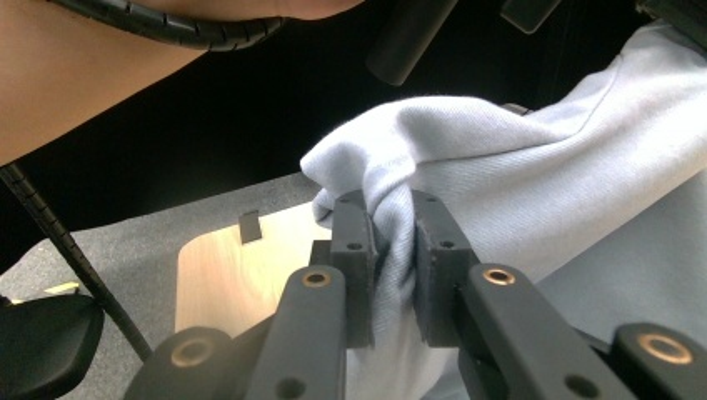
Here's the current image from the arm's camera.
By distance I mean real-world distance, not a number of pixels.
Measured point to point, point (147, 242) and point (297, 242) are one hundred forty-three centimetres apart.
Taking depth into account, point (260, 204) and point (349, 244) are one hundred fifty-eight centimetres apart.
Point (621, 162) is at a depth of eleven centimetres.
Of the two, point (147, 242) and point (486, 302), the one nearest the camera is point (486, 302).
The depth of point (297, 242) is thirty-five centimetres.
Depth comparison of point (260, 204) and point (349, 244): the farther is point (260, 204).
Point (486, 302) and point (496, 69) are one hundred sixty-nine centimetres apart.
